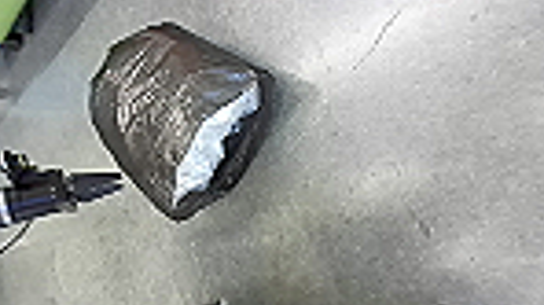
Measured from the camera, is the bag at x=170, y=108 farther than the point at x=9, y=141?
No.
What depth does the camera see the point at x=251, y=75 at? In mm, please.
516 millimeters.
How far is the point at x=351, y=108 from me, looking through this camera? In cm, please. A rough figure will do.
Around 53 centimeters.
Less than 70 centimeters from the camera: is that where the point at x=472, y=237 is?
Yes.
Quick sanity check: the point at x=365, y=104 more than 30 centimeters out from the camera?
Yes.
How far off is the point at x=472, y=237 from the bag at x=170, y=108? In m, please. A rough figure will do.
Approximately 0.46 meters.
